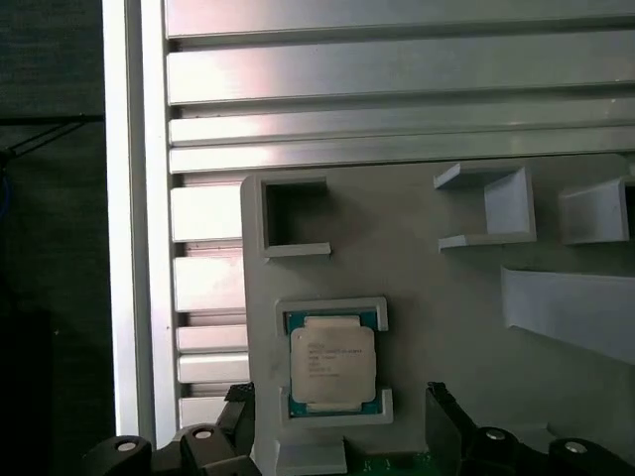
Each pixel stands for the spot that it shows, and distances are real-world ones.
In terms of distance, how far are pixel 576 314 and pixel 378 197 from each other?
10.8 centimetres

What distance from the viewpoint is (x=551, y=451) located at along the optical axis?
0.10 meters

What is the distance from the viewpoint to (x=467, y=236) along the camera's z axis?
178 millimetres

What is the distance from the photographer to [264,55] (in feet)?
0.75

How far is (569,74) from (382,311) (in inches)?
6.90

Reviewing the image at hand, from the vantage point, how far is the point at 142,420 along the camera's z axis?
0.729 feet

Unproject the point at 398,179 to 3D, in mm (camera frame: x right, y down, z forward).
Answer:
(46, -34, 219)

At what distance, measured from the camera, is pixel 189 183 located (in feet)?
0.76

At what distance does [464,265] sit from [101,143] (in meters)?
1.14

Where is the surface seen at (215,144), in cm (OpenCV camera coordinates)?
(-5.8, -5.7, 22.8)

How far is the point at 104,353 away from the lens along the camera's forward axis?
105.6 cm

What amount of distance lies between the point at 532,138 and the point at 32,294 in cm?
125.3

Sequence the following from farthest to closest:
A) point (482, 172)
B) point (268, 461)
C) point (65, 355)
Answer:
point (65, 355) > point (268, 461) > point (482, 172)

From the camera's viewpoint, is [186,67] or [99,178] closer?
[186,67]

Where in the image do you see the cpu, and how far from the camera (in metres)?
(332, 364), 0.199 metres

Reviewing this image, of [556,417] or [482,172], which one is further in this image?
[556,417]

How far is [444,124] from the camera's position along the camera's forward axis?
0.23 metres

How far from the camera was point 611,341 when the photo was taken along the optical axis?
13.9 cm
